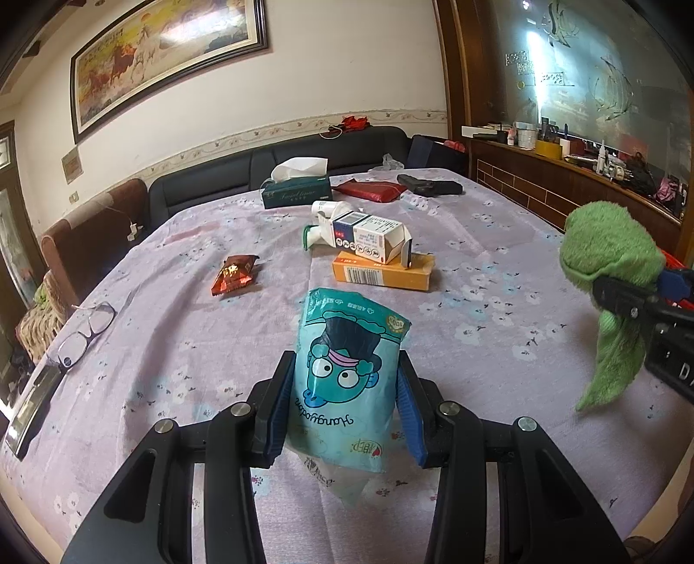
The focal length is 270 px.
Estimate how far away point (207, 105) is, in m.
1.329
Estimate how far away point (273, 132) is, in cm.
151.5
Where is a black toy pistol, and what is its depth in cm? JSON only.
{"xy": [430, 187], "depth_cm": 51.3}
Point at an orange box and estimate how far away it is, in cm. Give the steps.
Position in the image: (382, 271)
Edge pixels: (331, 265), (431, 273)
Span in pixels = sqrt((431 - 331)^2 + (273 - 265)^2) = 100 px
Physical span: about 10.4 cm
Distance = focal length * physical span / span in pixels = 270 * 10.4 / 100 = 28.1 cm
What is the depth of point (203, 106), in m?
1.325
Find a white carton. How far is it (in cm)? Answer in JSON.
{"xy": [373, 239], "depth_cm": 25.6}
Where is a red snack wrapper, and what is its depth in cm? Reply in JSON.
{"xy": [234, 273], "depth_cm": 28.6}
